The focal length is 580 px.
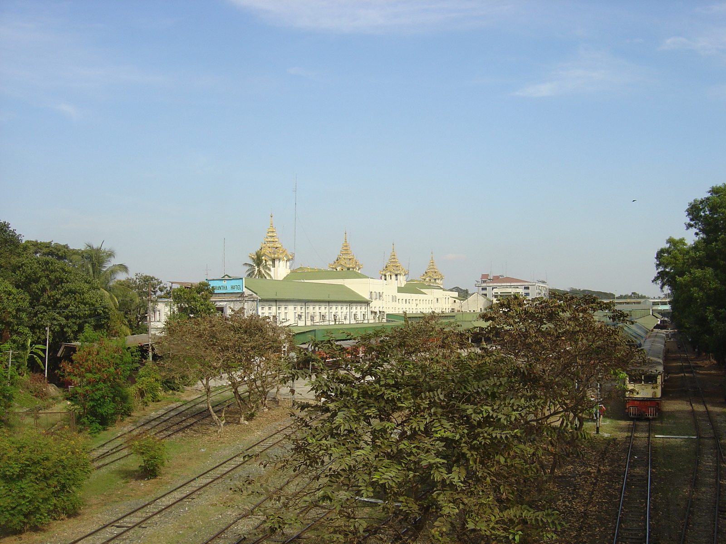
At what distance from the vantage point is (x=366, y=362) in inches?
327

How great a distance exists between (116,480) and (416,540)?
43.7 ft

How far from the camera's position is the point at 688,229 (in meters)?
33.4

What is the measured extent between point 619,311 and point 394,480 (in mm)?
8259

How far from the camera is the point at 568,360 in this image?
11703 millimetres

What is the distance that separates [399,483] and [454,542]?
1.42 m

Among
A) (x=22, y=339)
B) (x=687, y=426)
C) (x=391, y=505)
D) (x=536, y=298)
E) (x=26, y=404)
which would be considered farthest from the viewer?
(x=22, y=339)

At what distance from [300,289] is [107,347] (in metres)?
36.5

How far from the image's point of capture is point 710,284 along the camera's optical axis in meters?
26.3

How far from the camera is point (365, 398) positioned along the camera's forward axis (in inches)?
295

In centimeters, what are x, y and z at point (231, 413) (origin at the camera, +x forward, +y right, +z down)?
(2644, -596, 641)

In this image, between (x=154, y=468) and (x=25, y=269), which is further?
(x=25, y=269)

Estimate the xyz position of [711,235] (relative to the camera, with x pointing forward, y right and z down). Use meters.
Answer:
(29.59, 17.65, -1.83)

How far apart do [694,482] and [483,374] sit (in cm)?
1113

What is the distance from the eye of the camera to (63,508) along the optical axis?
565 inches

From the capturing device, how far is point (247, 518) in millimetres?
13977

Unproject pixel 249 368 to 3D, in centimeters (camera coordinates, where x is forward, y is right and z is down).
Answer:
(2316, -450, 384)

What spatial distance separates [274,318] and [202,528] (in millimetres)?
13506

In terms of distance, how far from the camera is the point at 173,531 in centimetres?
1315

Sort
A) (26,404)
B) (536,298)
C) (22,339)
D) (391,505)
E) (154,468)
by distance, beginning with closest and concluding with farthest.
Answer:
(391,505) < (536,298) < (154,468) < (26,404) < (22,339)

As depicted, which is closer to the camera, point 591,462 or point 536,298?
point 536,298

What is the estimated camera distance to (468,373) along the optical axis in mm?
7820

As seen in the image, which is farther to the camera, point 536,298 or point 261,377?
point 261,377
